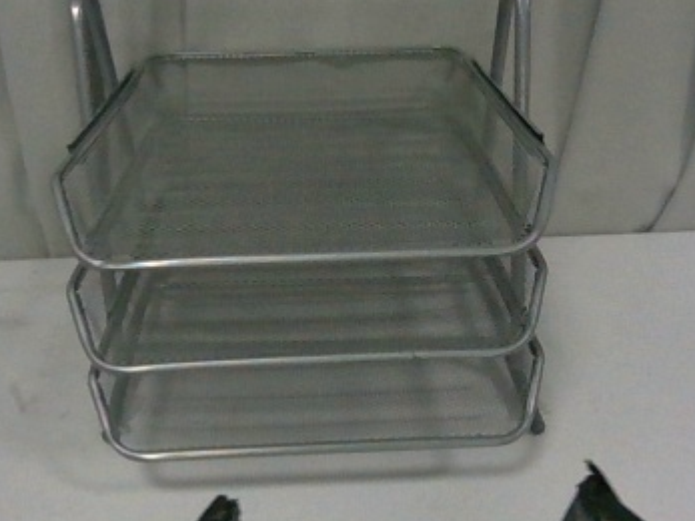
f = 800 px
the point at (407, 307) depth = 65.6 centimetres
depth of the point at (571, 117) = 73.5 centimetres
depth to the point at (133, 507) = 46.9 centimetres
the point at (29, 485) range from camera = 48.2 centimetres
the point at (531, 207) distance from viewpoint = 43.8 centimetres
